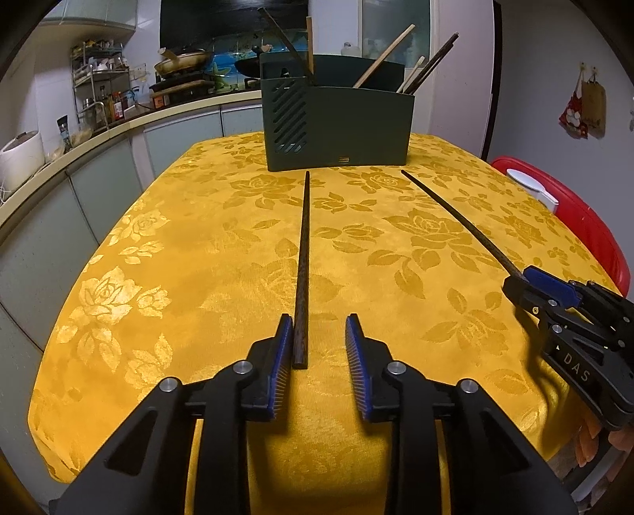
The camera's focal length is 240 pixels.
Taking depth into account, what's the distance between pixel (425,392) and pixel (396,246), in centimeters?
13.5 centimetres

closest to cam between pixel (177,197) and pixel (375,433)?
pixel (375,433)

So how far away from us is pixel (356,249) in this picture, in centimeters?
18.2 centimetres

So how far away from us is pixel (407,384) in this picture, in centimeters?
6.9 centimetres

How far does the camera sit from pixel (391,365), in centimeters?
7.8 centimetres

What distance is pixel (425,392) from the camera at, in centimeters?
6.4 centimetres

